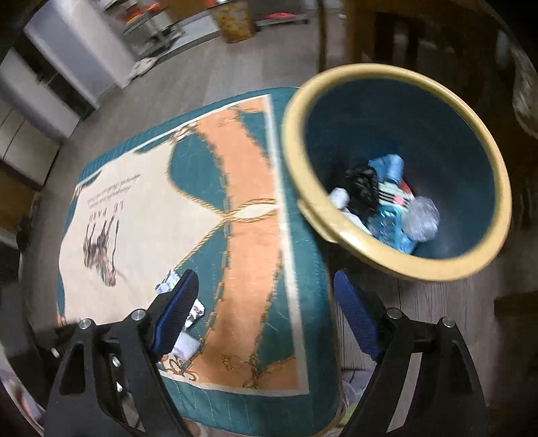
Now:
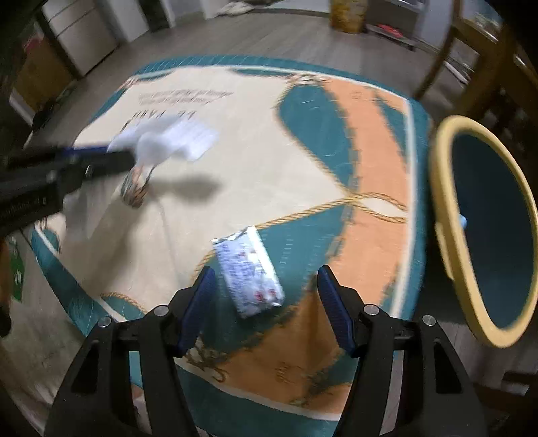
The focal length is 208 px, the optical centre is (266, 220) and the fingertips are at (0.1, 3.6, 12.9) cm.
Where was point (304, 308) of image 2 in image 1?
[220, 311]
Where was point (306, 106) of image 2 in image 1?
[186, 157]
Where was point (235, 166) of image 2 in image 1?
[155, 231]
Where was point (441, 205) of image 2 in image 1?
[295, 184]
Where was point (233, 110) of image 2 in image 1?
[144, 188]
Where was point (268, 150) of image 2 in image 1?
[169, 210]
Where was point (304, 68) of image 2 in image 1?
[182, 122]
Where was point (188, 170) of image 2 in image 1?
[131, 247]
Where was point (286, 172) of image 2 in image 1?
[183, 220]
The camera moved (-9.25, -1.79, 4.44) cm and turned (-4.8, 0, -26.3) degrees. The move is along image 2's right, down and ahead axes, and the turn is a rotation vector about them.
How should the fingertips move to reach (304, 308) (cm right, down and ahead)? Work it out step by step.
Same point in image 1: (220, 311)
Lens distortion: too large to triangulate
Depth by eye ≈ 12.5 cm
Right of the camera ≈ 2.4 cm
Down from the camera ≈ 5.7 cm
From the fingertips = (right, down, depth) - fingertips = (2.4, 5.7, 12.5) - (0.1, 3.6, 12.9) = (2.3, 2.1, -0.4) cm
Between the fingers? no
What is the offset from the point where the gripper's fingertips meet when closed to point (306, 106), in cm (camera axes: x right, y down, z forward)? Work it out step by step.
Same point in image 1: (186, 157)
Lens distortion: too large to triangulate
Depth by eye ≈ 18.7 cm
Right of the camera ≈ 4.0 cm
Down from the camera ≈ -11.7 cm
From the fingertips = (right, down, depth) - fingertips = (4.0, -11.7, 18.7) - (0.1, 3.6, 12.9) = (3.9, -15.3, 5.8) cm
Between the fingers? no
